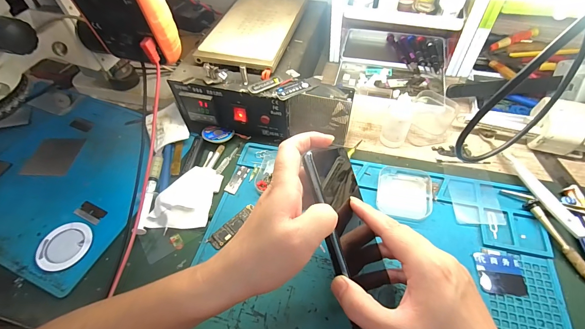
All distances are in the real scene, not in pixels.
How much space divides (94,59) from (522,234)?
1.877ft

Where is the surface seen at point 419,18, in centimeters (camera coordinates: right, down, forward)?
(20.0, -23.0, 46.0)

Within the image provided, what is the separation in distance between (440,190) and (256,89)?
262 mm

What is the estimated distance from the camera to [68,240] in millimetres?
348

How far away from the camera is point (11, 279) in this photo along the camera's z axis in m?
0.332

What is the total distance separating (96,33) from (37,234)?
244 mm

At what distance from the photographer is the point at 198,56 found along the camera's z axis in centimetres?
39.8

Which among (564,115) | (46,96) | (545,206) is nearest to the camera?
(545,206)

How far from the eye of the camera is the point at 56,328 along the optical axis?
0.236 metres

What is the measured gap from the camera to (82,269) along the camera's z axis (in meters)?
0.333

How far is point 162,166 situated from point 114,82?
0.618 ft

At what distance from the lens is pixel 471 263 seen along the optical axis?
0.313m

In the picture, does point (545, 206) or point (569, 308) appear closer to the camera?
point (569, 308)

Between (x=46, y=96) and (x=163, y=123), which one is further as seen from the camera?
(x=46, y=96)

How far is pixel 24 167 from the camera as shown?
417mm

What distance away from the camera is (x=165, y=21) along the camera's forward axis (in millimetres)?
300

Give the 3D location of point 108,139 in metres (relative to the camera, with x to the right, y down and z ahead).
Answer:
(-0.273, -0.037, 0.446)

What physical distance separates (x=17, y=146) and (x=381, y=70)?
57.8 centimetres

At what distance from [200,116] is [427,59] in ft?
1.262

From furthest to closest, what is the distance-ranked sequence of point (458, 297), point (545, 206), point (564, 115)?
1. point (564, 115)
2. point (545, 206)
3. point (458, 297)

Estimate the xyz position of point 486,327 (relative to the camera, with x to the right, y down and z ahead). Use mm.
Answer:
(136, 115, 205)

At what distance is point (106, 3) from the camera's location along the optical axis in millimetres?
283

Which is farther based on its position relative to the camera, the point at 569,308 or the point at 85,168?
the point at 85,168
